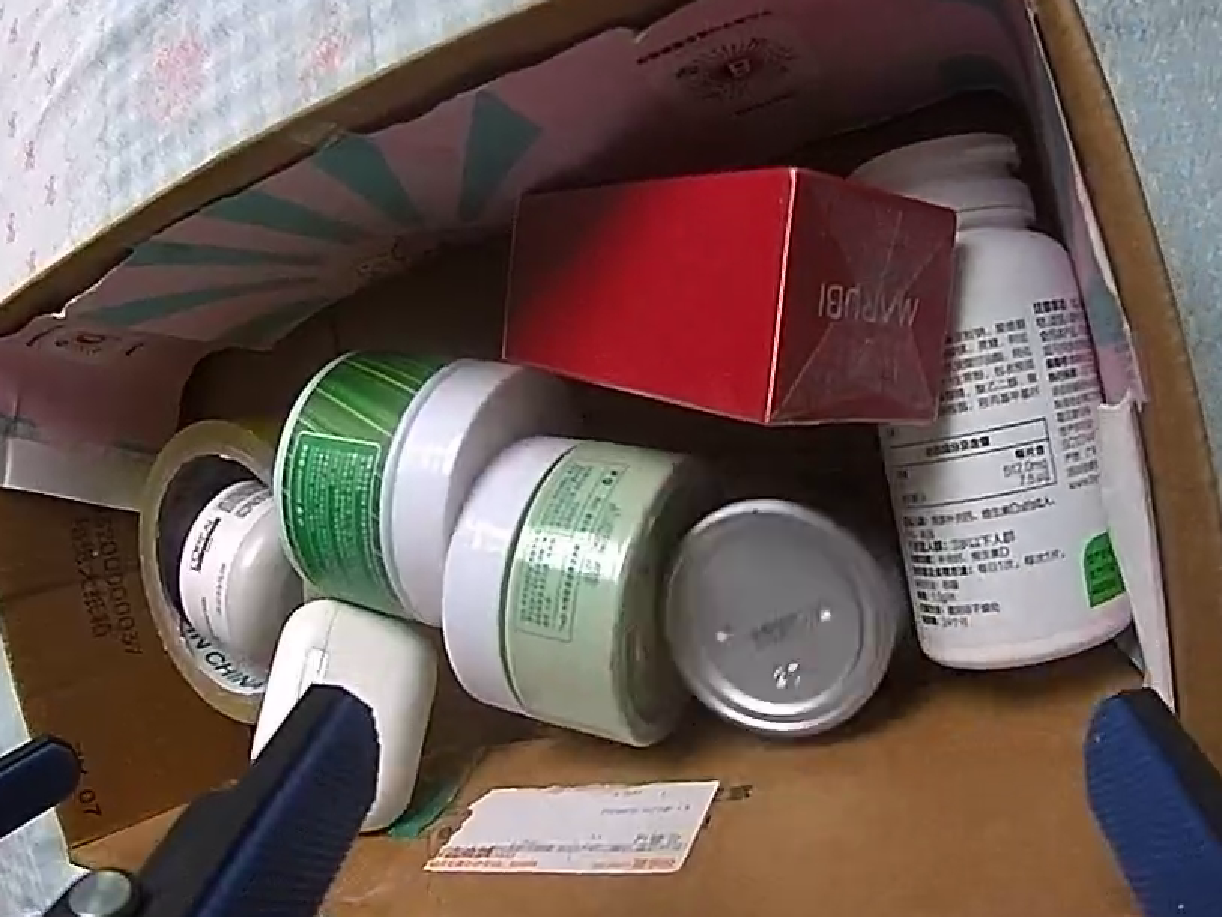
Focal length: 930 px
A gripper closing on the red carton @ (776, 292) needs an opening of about four centimetres.
